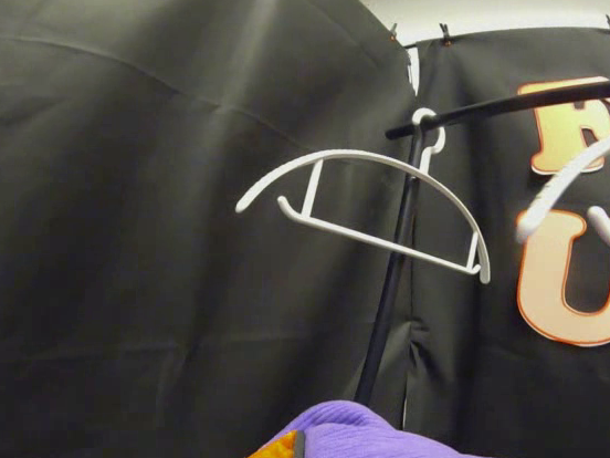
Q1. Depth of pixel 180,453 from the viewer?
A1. 15.8 inches.

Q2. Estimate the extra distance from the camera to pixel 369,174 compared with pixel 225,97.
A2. 12.1 inches.

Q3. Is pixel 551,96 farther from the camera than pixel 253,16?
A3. No.

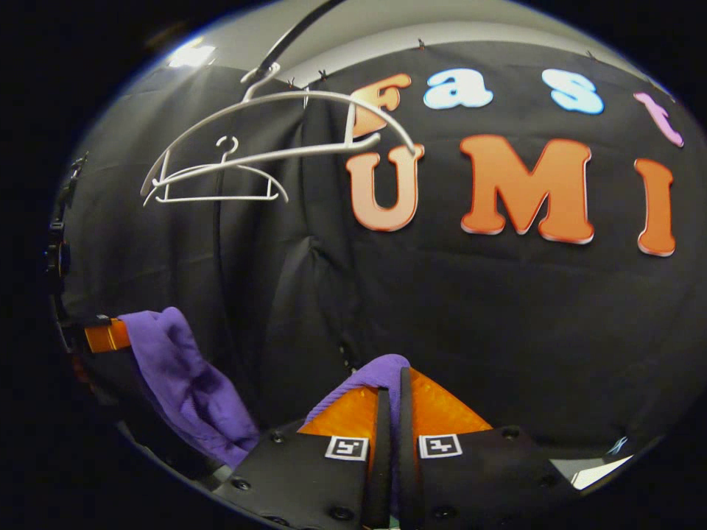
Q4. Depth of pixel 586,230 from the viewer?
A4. 14.7 inches.

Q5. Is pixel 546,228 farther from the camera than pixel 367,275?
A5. No.

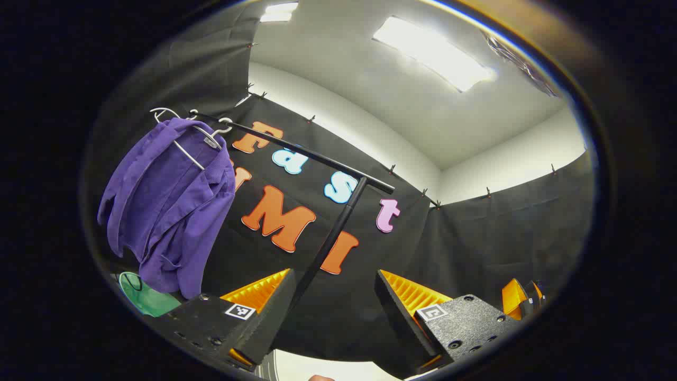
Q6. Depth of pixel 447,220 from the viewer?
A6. 49.0 inches.

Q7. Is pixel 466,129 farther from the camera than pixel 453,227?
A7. Yes.

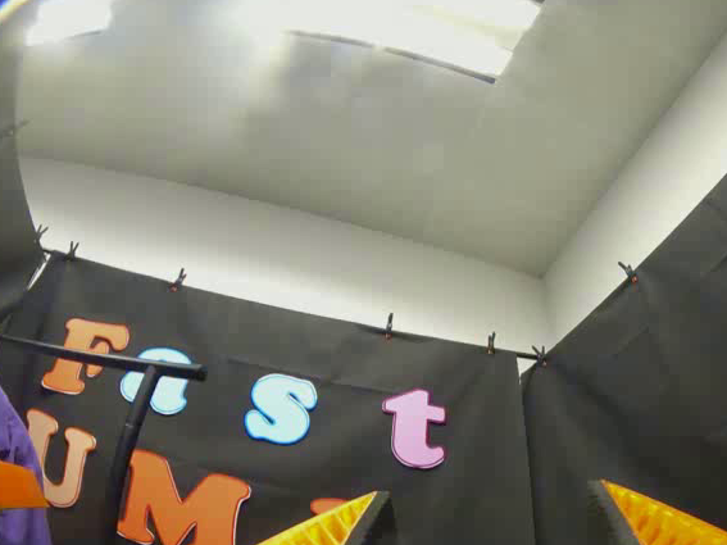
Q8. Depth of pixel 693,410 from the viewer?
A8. 25.0 inches.

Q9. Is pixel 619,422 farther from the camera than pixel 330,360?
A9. No.

